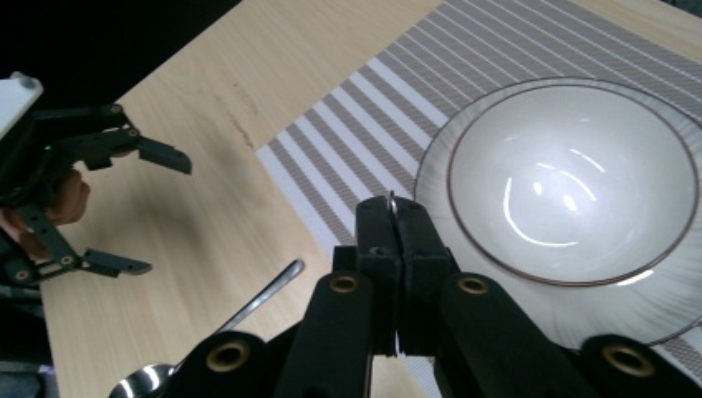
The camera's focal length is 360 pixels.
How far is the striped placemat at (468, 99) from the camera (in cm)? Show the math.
Real size ≈ 32.6 cm
Opposite edges: (270, 172), (638, 37)
Size in the image = √((638 - 270)² + (172 - 37)²) = 392 px
Depth = focal length · real size / size in the image = 360 · 32.6 / 392 = 29.9 cm
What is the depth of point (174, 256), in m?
0.335
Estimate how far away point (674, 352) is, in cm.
20.5
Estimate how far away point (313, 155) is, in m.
0.332
